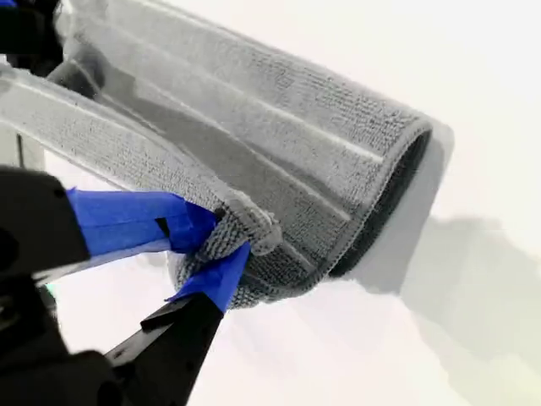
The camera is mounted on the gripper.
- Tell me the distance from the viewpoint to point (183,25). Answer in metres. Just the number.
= 0.232
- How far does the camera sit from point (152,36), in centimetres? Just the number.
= 24.7
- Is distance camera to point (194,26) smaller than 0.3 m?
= yes
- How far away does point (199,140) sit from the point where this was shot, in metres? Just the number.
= 0.221
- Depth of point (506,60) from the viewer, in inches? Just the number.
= 5.6
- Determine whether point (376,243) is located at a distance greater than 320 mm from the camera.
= no
